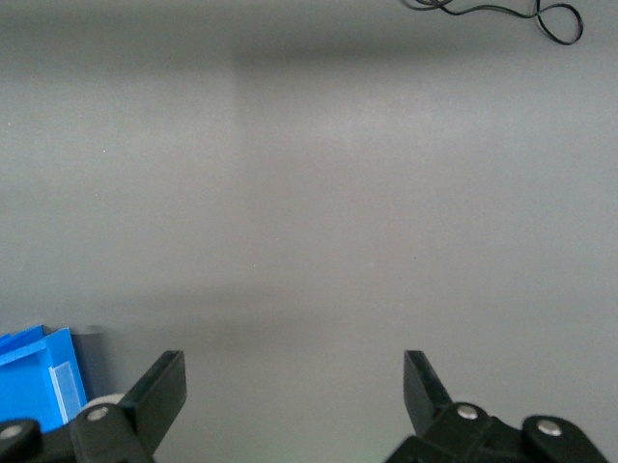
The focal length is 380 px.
### How far is point (x=230, y=219) located from point (x=64, y=195) in inches? Digits only.
10.6

### Report the depth value at point (x=230, y=219). [inches] Digits only.
23.5

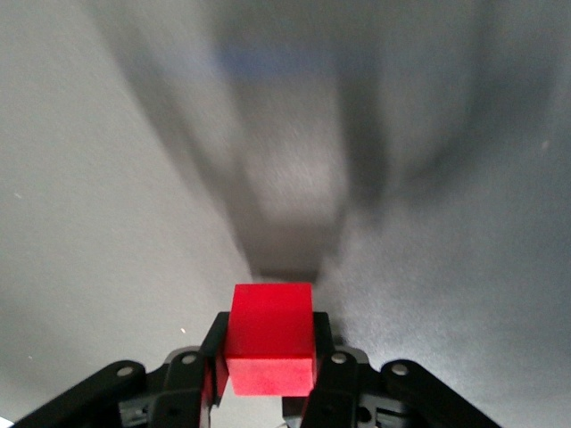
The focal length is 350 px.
### How far is point (x=17, y=234) located from point (x=542, y=120) in inches? Digits only.
9.1

### Report the depth value at point (x=375, y=359). [inches] Digits only.
8.8

